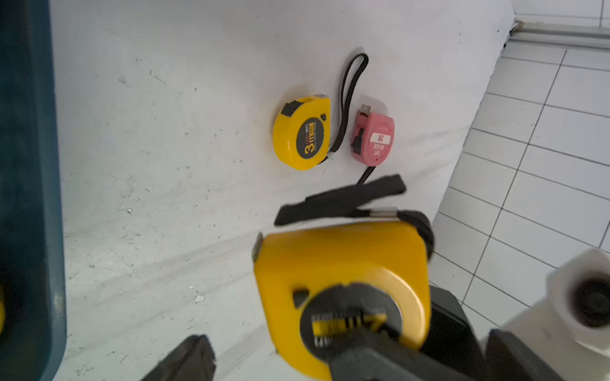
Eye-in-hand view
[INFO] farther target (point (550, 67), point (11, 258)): point (550, 67)
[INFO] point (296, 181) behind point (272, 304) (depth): 20.7 cm
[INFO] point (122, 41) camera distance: 18.3 cm
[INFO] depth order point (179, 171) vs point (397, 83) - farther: point (397, 83)
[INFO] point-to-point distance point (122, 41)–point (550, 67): 74.3 cm
